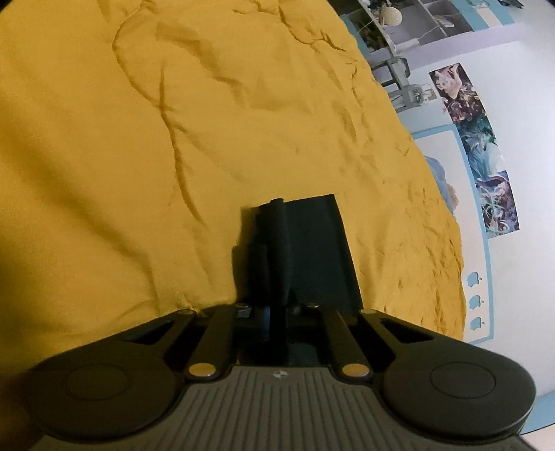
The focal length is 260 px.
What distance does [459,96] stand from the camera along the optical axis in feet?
4.129

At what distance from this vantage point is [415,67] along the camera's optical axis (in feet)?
4.531

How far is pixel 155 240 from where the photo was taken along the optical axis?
0.307ft

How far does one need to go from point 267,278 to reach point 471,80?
6.361ft

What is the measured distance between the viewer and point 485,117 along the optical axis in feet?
3.876

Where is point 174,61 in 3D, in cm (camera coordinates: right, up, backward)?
(-5.0, 8.0, -10.3)

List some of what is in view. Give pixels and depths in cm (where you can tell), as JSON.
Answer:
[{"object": "wrinkled bedspread", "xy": [173, 138], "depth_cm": 10.5}, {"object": "pants", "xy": [313, 250]}]

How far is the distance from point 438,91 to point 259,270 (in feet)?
6.077

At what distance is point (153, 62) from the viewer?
0.095m

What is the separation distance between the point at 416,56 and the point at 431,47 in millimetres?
134

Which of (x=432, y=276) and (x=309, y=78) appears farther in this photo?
(x=432, y=276)

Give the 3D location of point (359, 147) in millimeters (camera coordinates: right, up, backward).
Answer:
(99, 94, -297)

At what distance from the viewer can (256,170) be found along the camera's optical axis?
147mm

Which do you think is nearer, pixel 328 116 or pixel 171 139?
pixel 171 139

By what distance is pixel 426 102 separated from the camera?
1.385m

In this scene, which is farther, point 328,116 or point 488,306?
point 488,306

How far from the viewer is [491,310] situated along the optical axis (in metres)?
1.238

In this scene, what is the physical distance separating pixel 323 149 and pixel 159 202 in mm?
162
